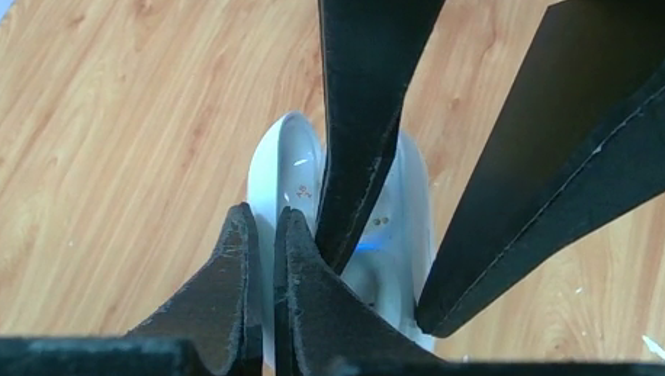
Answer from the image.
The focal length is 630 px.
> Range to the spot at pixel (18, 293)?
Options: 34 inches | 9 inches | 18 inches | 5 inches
18 inches
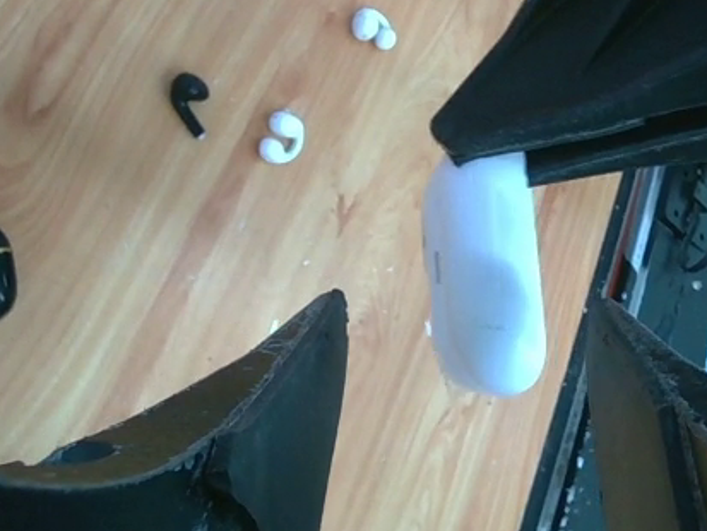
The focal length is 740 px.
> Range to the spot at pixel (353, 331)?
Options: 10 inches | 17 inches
17 inches
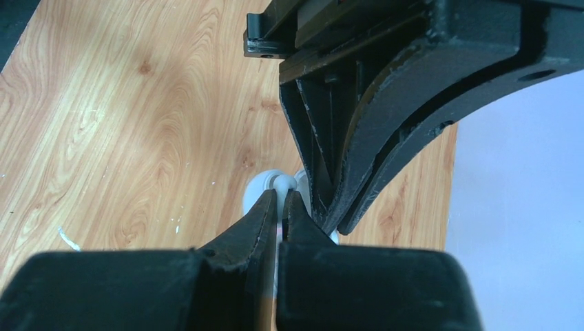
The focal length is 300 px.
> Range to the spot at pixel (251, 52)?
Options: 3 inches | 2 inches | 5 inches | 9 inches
5 inches
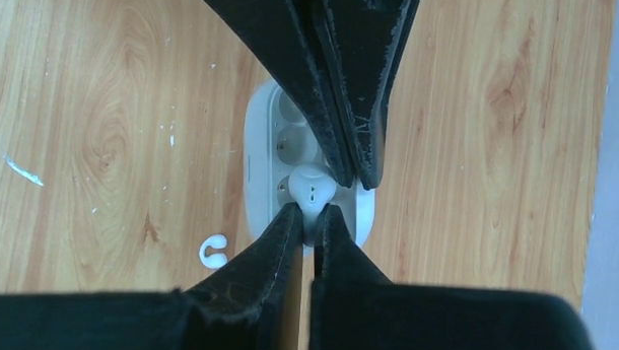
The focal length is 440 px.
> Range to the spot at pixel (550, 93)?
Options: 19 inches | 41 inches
19 inches
